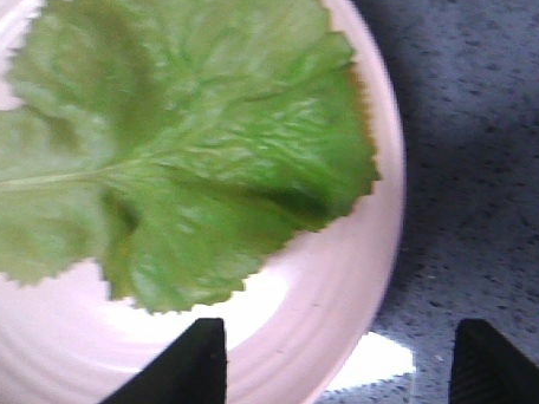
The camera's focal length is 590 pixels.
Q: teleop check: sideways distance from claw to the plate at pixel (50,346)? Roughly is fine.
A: Lining my fingers up with the plate at pixel (50,346) takes a sideways move of 4 inches left.
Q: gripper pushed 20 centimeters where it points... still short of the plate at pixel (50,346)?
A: No
